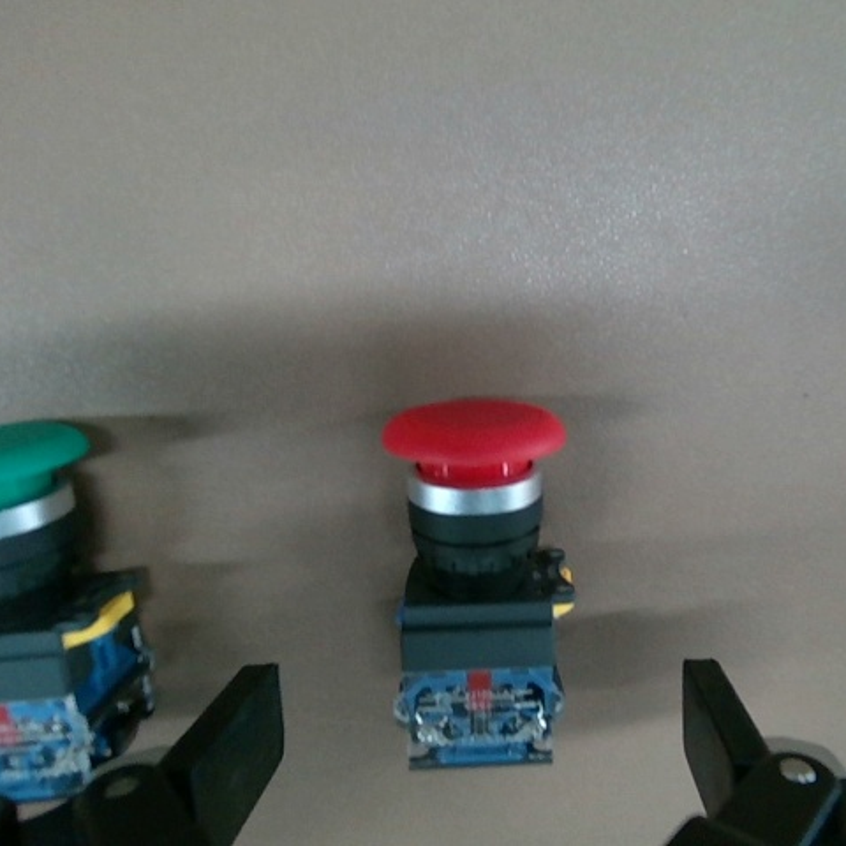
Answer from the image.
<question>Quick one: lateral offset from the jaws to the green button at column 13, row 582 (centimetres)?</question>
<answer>left: 9.7 centimetres</answer>
